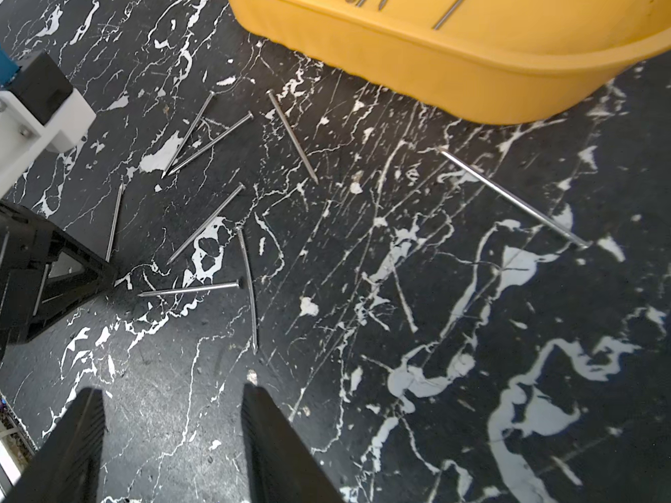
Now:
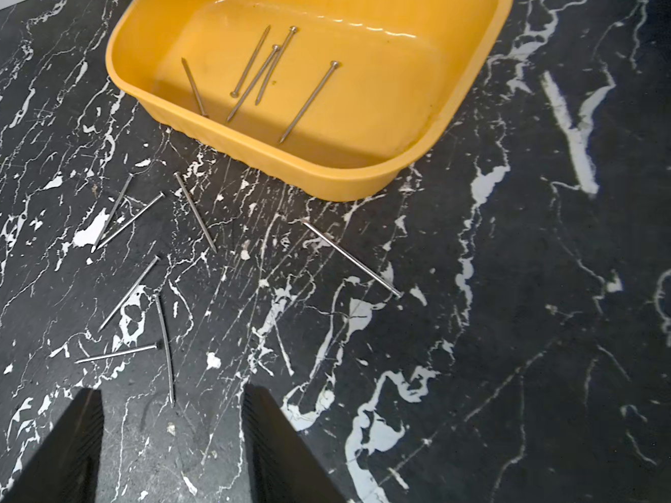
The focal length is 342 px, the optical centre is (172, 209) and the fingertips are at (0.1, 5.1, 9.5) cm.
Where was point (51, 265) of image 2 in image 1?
[113, 191]
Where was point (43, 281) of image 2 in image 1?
[104, 207]
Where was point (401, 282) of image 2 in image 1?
[584, 230]
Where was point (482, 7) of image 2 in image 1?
out of view
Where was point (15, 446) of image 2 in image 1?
[69, 375]
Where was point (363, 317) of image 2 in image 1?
[523, 270]
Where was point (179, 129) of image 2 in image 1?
[277, 38]
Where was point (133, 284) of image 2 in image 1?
[210, 215]
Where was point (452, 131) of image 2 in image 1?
out of view
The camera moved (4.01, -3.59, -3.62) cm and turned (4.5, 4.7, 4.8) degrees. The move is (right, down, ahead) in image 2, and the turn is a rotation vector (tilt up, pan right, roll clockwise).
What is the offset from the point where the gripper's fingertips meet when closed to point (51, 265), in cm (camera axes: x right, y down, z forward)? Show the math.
Same point in image 1: (113, 191)
Lens distortion: small, but non-square pixels can throw off triangulation
Depth by eye ≈ 31.8 cm
Right of the camera ≈ -11.2 cm
Down from the camera ≈ 4.9 cm
Offset = (right, down, depth) − fingertips = (-11.2, 4.9, 31.8) − (0.1, 5.1, 9.5) = (-11.3, -0.2, 22.3) cm
Between the fingers? no
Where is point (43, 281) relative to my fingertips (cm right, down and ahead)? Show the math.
Same point in image 1: (104, 207)
Lens distortion: small, but non-square pixels can throw off triangulation
Depth by eye ≈ 31.5 cm
Right of the camera ≈ -11.9 cm
Down from the camera ≈ 6.2 cm
Offset = (right, down, depth) − fingertips = (-11.9, 6.2, 31.5) − (0.1, 5.1, 9.5) = (-12.0, 1.1, 22.0) cm
Between the fingers? no
